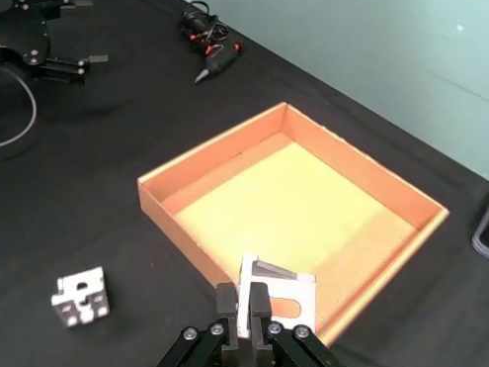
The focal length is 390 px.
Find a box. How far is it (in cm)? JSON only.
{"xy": [277, 189], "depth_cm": 40.4}
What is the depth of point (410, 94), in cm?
75.1
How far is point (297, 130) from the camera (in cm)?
44.8
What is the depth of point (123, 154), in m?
0.43
